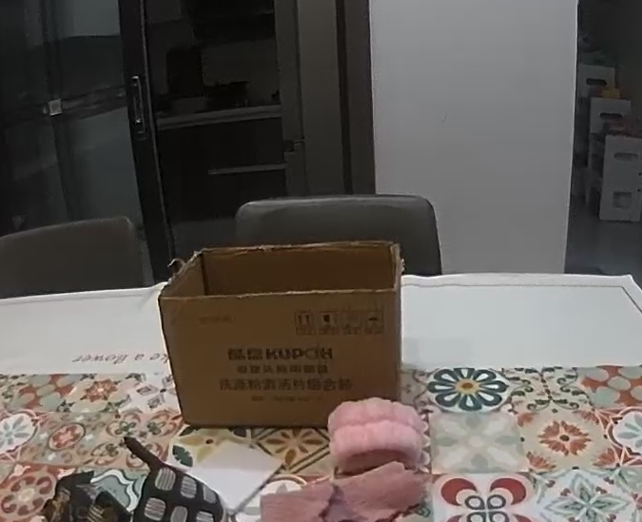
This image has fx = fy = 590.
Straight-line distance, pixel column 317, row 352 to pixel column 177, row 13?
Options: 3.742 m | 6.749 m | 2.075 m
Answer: 3.742 m
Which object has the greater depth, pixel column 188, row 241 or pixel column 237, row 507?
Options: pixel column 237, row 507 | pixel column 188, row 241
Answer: pixel column 188, row 241
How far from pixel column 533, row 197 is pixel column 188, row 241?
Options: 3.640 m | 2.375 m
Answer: 2.375 m
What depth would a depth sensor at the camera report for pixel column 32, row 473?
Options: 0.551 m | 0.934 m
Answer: 0.551 m
